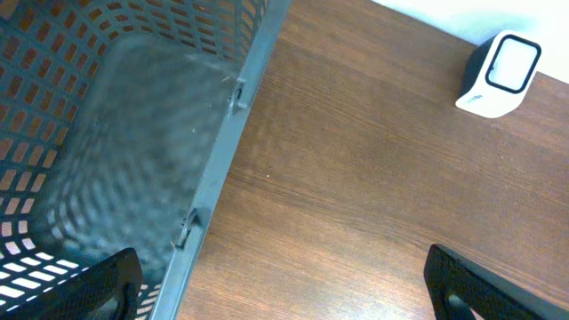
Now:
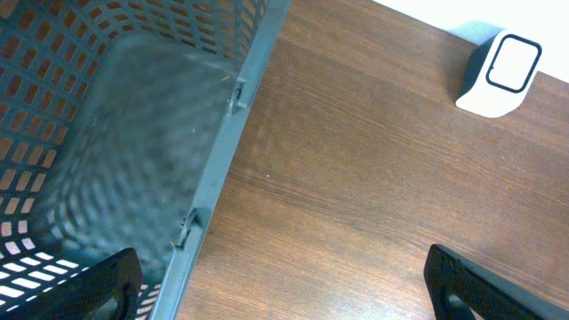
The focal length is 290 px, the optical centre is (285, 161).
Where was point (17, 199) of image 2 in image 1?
[17, 199]
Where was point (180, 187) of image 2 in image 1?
[180, 187]
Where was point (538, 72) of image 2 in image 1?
[537, 72]
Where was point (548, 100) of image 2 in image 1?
[547, 100]
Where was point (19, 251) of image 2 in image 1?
[19, 251]
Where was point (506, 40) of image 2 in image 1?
[505, 40]
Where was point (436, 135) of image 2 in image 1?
[435, 135]
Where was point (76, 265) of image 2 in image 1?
[76, 265]
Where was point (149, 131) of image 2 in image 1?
[149, 131]
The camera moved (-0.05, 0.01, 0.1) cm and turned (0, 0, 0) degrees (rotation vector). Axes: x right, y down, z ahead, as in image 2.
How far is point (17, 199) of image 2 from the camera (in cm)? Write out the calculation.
In image 1: (17, 199)
Lens distortion: small
With the camera's turn undone = (17, 199) rotated by (0, 0, 0) degrees = (17, 199)
Parallax in x = 17 − 17 = 0 px, too small to triangulate
Depth by eye ≈ 39.4 cm
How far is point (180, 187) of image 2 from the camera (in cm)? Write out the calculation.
In image 1: (180, 187)
Lens distortion: small
With the camera's turn undone = (180, 187) rotated by (0, 0, 0) degrees = (180, 187)
Parallax in x = 180 − 180 = 0 px, too small to triangulate
Depth by eye ≈ 46.8 cm
